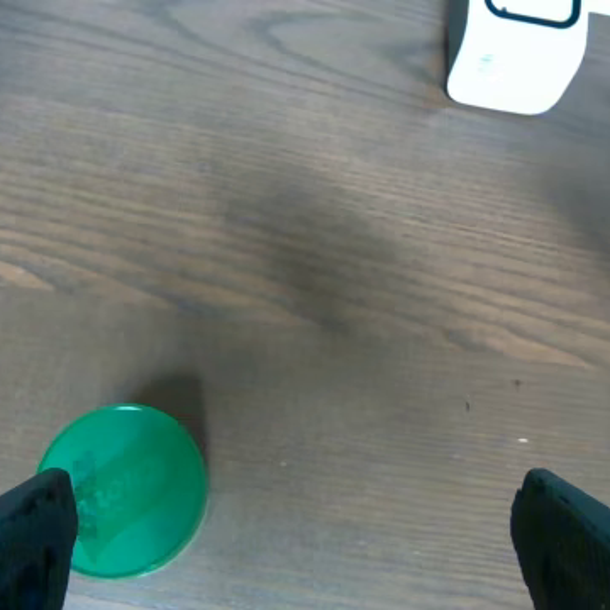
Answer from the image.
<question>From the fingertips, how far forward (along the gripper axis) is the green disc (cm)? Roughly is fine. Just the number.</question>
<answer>10</answer>
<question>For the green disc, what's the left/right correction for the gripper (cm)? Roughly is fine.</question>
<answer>left: 6</answer>
